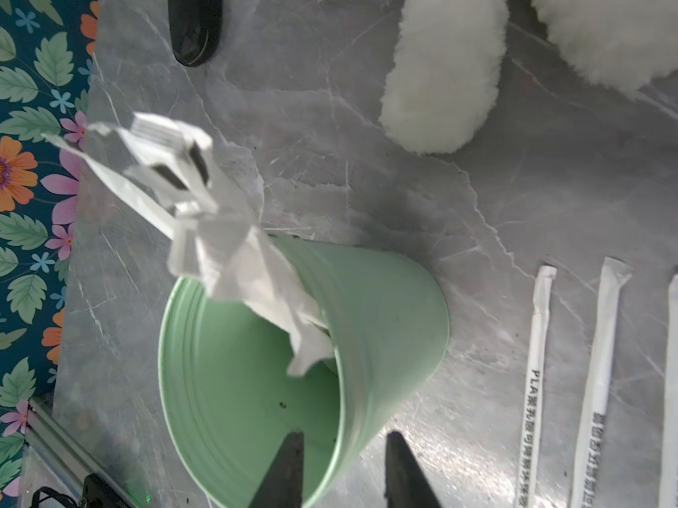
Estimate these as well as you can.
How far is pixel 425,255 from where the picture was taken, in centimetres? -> About 25.4 centimetres
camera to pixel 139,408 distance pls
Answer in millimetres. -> About 422 millimetres
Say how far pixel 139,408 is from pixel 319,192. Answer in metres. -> About 0.356 metres
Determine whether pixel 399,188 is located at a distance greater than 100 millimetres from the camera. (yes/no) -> Yes
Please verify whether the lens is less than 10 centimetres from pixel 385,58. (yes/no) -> No
